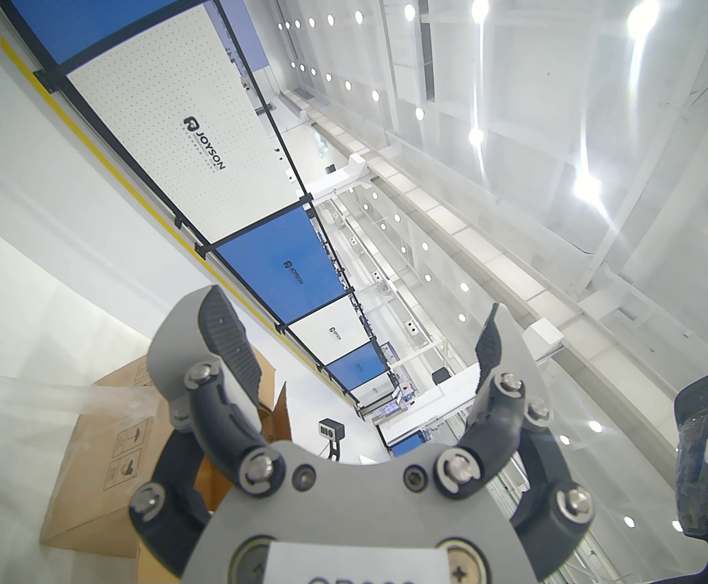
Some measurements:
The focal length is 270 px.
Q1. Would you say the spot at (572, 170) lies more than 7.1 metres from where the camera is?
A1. No

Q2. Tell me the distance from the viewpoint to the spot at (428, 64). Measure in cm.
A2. 479.0 centimetres

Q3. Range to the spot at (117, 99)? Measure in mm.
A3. 1527 millimetres

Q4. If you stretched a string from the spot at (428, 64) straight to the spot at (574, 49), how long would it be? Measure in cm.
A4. 267.1 centimetres

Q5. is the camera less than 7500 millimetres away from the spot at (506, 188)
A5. Yes

